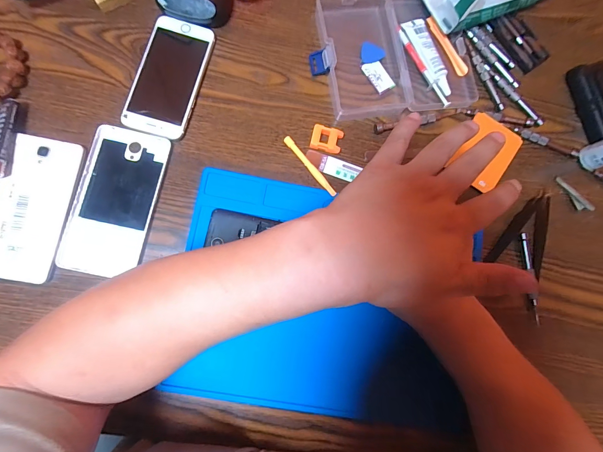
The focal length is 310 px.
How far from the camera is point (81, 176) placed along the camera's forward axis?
31.8 centimetres

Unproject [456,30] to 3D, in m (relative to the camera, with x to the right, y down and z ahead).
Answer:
(0.184, -0.233, 0.374)

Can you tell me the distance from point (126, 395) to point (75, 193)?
0.207 metres

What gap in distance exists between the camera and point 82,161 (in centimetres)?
32.0

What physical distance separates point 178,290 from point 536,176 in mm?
421

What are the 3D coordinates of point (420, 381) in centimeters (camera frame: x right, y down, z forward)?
(12.7, 16.5, 33.6)

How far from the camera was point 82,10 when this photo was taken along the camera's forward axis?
1.142ft

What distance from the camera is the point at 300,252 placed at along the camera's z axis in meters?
0.190

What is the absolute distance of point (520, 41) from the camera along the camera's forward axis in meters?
0.397

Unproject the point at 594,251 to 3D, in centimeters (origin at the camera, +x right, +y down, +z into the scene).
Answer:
(35.6, 3.1, 38.5)

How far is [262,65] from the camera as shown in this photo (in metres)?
0.364

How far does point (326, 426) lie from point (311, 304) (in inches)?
8.19

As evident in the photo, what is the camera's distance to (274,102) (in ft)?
1.177

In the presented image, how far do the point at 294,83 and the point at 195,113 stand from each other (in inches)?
4.66

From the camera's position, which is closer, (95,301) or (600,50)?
(95,301)

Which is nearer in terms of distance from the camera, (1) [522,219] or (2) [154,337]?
(2) [154,337]

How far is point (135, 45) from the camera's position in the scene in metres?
0.348

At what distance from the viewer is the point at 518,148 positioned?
37.0 centimetres

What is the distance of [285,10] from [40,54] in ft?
0.914

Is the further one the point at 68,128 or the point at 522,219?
the point at 522,219

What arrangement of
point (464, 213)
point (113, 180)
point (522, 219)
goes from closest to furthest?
1. point (464, 213)
2. point (113, 180)
3. point (522, 219)

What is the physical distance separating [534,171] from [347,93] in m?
0.247

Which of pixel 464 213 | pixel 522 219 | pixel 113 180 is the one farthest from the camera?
pixel 522 219
